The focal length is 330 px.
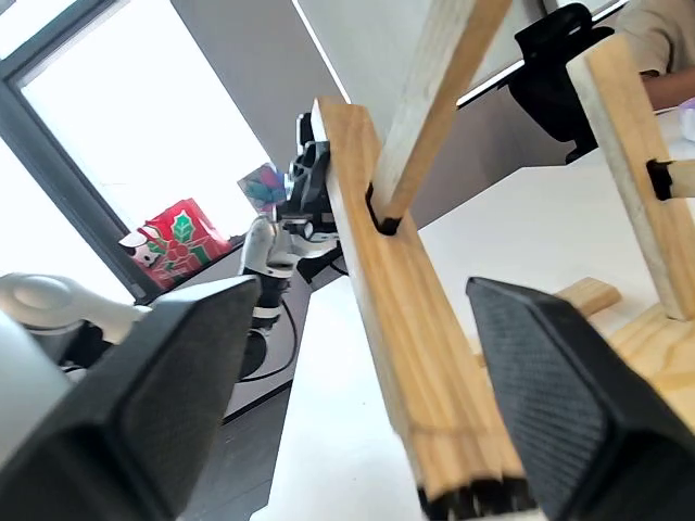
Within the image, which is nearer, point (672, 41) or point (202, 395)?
point (202, 395)

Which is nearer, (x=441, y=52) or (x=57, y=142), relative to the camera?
(x=441, y=52)

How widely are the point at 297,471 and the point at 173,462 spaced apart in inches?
13.71

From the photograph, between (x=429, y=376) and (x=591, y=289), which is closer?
(x=429, y=376)

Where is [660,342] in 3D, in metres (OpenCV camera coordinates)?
(0.226, 0.048, 0.239)

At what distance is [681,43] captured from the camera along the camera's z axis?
28.38 inches

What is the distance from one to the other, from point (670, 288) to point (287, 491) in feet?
1.256

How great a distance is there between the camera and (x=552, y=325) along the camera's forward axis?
6.6 centimetres

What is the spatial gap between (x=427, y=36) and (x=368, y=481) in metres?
0.326

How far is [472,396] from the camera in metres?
0.123

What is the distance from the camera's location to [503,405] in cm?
8.5

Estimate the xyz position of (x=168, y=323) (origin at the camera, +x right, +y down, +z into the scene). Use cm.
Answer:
(-3.5, 0.9, 6.3)

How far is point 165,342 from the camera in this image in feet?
0.194

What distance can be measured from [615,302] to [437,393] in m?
0.299

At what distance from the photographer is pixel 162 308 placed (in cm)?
6.7

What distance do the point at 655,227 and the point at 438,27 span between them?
0.222 metres

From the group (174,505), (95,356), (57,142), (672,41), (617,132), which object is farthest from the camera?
(57,142)

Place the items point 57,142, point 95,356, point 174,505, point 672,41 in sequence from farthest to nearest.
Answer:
point 57,142
point 672,41
point 95,356
point 174,505

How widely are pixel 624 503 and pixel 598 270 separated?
1.327 feet

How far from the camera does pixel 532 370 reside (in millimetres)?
70

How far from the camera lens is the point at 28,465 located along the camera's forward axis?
4.1 cm

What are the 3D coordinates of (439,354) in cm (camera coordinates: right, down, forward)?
(3.5, 3.1, 13.3)

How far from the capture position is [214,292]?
7.5 centimetres
